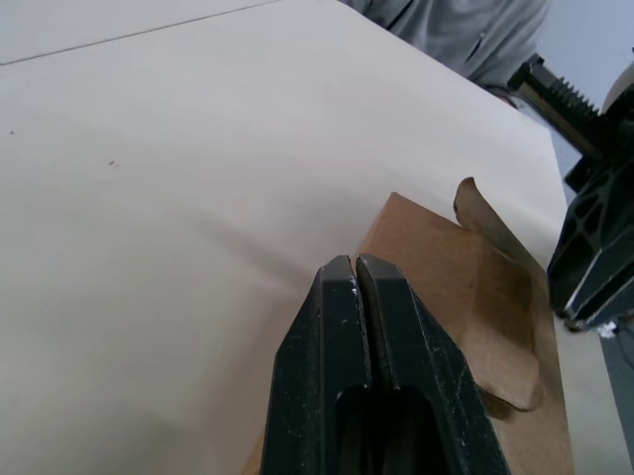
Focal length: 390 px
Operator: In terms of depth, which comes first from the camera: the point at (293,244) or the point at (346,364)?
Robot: Looks like the point at (346,364).
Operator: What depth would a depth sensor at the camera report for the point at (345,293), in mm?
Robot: Its depth is about 73 millimeters.
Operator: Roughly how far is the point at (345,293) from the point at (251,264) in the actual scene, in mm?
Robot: They're about 107 millimeters apart.
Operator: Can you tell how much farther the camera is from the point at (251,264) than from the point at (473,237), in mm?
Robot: Looks like 49 millimeters.
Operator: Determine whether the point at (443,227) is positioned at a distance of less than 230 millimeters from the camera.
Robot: Yep
